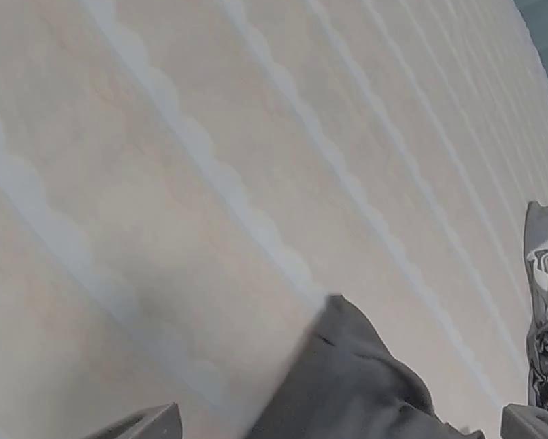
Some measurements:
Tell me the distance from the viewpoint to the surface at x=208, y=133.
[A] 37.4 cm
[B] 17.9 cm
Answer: [B] 17.9 cm
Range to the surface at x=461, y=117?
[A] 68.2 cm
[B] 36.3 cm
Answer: [B] 36.3 cm
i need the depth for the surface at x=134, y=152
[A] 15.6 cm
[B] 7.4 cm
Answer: [A] 15.6 cm
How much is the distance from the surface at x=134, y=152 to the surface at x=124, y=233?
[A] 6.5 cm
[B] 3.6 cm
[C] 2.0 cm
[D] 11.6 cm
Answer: [B] 3.6 cm
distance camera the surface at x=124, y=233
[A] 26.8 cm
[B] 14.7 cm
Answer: [B] 14.7 cm
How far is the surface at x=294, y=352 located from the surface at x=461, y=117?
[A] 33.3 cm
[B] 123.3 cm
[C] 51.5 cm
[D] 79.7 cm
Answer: [A] 33.3 cm
